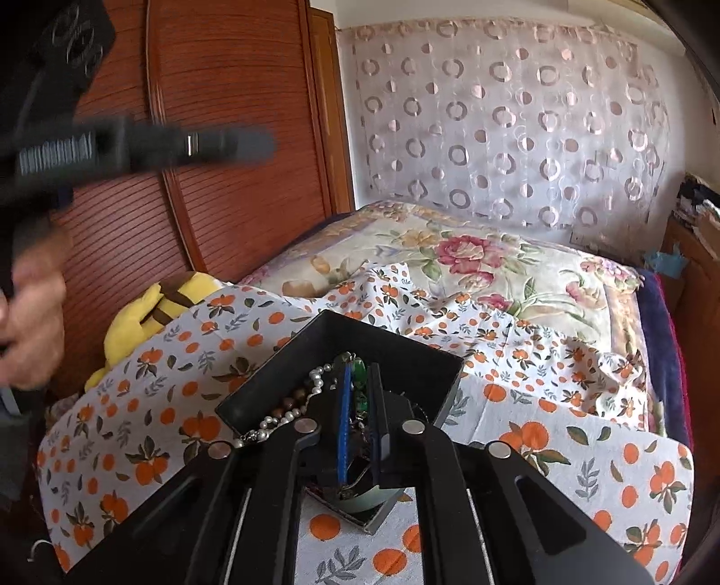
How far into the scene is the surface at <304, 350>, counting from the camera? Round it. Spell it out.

Nine inches.

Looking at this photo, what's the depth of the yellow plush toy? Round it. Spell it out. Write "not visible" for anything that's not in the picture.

Nineteen inches.

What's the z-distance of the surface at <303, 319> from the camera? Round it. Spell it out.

Thirteen inches.

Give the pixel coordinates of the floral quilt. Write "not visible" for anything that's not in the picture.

<450, 257>

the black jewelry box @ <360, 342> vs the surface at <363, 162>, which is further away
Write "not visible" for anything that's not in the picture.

The surface at <363, 162>.

